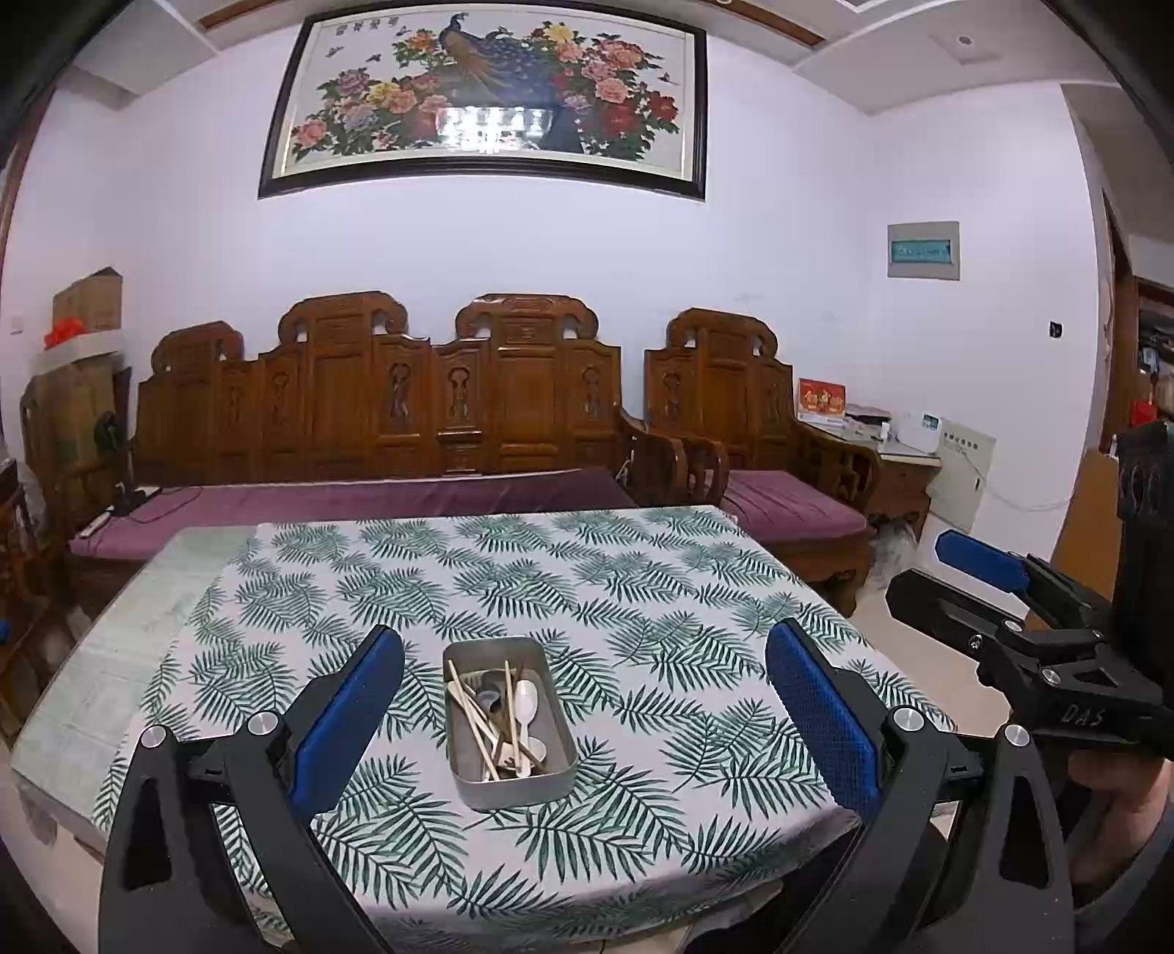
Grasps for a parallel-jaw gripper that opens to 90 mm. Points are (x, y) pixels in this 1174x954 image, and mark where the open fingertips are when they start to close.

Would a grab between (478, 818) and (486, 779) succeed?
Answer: Yes

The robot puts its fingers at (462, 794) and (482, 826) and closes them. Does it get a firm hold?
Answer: No

